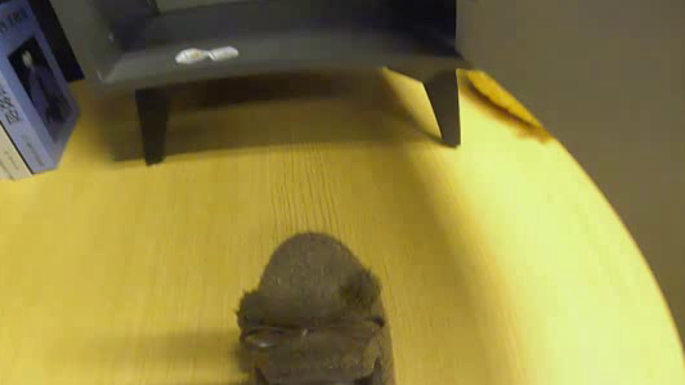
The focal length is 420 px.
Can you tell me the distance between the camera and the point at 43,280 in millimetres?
280

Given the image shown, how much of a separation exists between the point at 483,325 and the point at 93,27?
41.0 cm

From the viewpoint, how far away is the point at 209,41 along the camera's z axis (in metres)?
0.38

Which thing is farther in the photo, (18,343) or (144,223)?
(144,223)

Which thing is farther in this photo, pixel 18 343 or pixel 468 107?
pixel 468 107

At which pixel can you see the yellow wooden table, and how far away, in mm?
(84, 281), 281 mm

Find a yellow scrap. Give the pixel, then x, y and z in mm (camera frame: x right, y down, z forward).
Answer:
(501, 101), at (209, -137, 502)

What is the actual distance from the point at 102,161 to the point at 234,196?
17.7 centimetres

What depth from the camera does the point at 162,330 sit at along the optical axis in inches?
9.89

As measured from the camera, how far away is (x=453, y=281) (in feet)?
0.97

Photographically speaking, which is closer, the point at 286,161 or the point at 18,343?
the point at 18,343

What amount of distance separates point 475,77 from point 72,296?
1.745ft

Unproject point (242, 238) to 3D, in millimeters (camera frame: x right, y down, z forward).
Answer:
(-77, 41, 321)

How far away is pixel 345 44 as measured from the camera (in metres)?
0.36

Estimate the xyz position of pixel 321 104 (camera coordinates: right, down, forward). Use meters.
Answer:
(-0.019, -0.115, 0.482)

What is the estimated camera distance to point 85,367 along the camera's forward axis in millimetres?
222

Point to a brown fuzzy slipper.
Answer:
(317,357)

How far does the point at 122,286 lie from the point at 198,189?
0.13 metres

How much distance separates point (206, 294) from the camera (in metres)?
0.28

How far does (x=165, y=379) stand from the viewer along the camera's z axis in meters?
0.22
